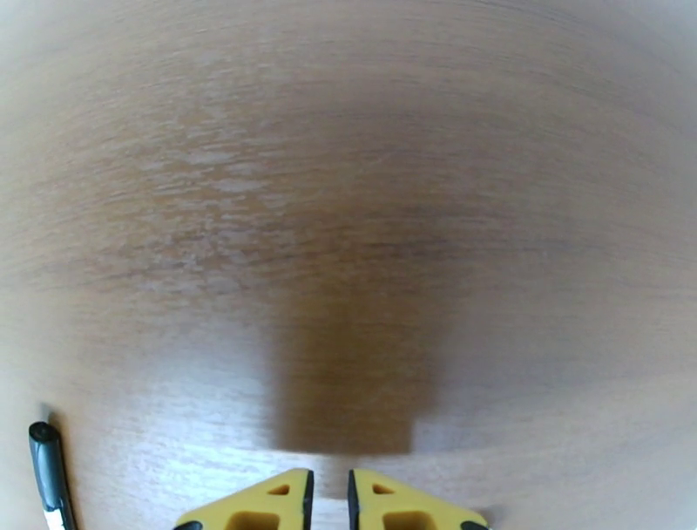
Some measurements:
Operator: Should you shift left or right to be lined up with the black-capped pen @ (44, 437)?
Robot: left
